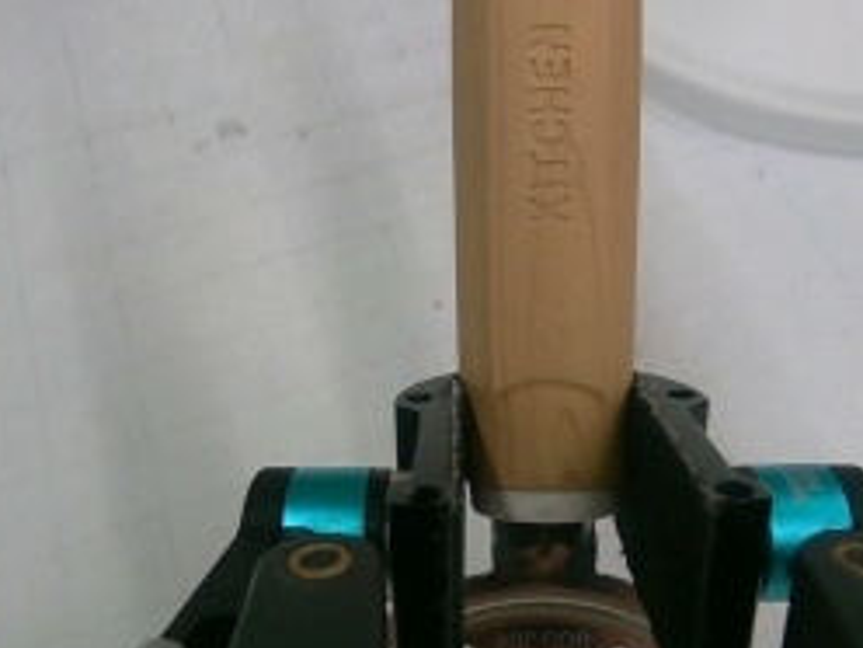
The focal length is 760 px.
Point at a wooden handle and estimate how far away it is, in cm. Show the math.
Pixel: (544, 43)
Edge pixels: (457, 257), (635, 257)
Apparent span = 635 - 457 = 178 px
True span: about 2.3 cm
Depth = focal length * true span / apparent span = 760 * 2.3 / 178 = 9.8 cm
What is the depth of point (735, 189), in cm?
20.5
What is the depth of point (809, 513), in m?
0.077
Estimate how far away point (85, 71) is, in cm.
22.6
